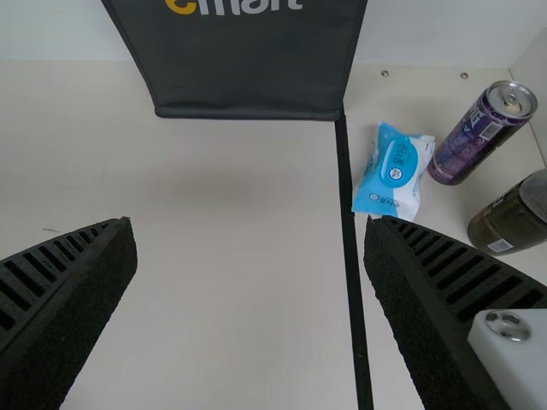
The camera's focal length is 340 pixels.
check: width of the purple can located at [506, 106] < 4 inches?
Yes.
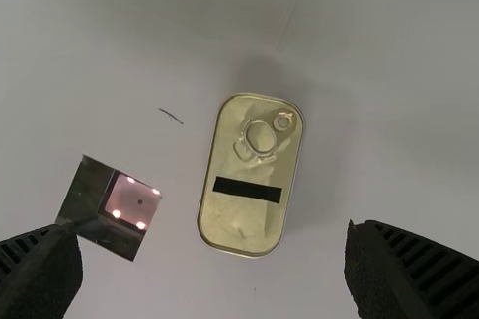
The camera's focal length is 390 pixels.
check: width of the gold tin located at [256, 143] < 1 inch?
No.
